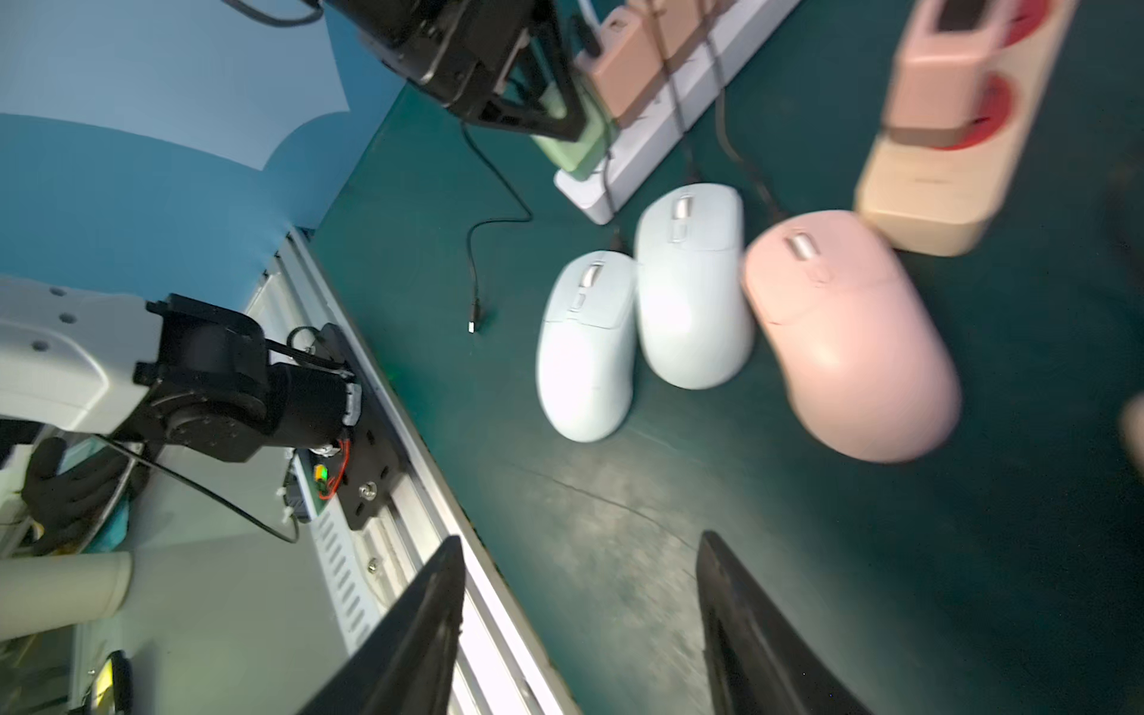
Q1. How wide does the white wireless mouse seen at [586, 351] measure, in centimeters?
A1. About 5.7 centimeters.

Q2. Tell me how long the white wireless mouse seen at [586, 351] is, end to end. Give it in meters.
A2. Estimated 0.111 meters.

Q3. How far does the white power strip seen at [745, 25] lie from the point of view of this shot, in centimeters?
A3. Roughly 24.6 centimeters from the viewpoint.

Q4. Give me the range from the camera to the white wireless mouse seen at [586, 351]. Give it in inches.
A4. It's about 9.0 inches away.

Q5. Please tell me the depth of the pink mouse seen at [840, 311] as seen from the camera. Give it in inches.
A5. 6.8 inches.

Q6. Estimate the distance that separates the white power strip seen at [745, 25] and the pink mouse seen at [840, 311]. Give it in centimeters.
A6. 18.4 centimeters or so.

